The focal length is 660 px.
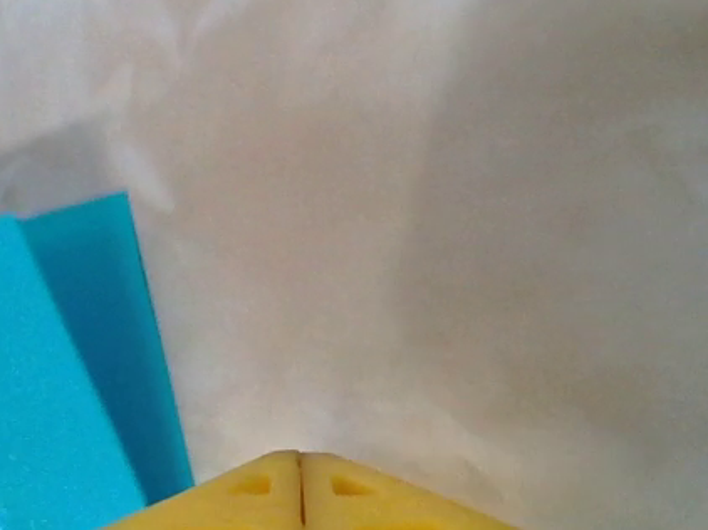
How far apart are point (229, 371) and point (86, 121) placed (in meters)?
0.053

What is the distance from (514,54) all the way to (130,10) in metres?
0.065

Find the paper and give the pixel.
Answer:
(36,366)

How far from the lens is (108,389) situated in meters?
0.124

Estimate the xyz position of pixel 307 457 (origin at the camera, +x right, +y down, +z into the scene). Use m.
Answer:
(-0.006, 0.026, 0.089)

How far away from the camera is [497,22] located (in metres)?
0.071

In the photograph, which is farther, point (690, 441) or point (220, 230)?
point (220, 230)

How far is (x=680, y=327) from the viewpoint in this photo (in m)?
0.068

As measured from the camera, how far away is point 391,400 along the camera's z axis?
0.299 feet

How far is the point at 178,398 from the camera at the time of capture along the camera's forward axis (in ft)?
0.389

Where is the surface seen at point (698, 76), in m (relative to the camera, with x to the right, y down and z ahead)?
(0.032, -0.017, 0.062)

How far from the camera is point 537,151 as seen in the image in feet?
0.237

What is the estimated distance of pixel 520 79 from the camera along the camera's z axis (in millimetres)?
71

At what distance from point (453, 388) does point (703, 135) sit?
0.132ft

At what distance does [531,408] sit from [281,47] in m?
0.056

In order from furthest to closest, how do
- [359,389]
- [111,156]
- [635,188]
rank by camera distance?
[111,156]
[359,389]
[635,188]

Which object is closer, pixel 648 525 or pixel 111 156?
pixel 648 525

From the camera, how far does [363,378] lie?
9.3 cm
